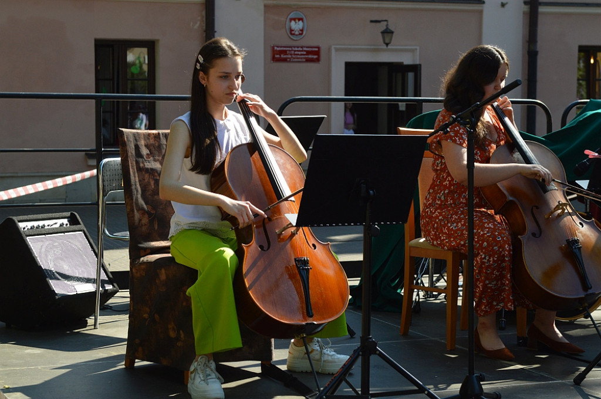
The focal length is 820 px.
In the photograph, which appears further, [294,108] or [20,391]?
[294,108]

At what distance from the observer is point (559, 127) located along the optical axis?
1429 centimetres

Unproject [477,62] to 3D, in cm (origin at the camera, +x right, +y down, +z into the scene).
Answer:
(84, -65, 388)

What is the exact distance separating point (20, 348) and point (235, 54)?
1.84 metres

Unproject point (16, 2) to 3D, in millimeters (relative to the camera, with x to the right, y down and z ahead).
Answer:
(-3927, -2728, 11297)

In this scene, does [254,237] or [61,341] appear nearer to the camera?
[254,237]

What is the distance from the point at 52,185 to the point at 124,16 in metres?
6.60

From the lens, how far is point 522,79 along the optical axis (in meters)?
13.5

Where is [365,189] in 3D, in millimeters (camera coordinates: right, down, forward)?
(230, -36, 2871)

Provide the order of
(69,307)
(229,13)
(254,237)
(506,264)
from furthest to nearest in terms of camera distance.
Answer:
(229,13)
(69,307)
(506,264)
(254,237)

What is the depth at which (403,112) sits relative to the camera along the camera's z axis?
13031 mm

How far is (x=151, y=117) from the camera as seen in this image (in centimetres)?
1226

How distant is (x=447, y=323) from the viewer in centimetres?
403

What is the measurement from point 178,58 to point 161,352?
909cm

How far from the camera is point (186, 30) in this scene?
12055 millimetres

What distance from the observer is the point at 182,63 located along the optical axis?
1210 cm

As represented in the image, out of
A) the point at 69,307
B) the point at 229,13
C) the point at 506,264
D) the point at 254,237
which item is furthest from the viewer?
the point at 229,13

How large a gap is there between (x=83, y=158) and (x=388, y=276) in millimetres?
7750

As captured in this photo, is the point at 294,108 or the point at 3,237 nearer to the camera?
the point at 3,237

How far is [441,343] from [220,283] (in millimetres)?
1491

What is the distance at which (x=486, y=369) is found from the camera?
3701 millimetres

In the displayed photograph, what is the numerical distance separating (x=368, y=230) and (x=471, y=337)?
1.88 feet

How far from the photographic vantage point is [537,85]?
538 inches
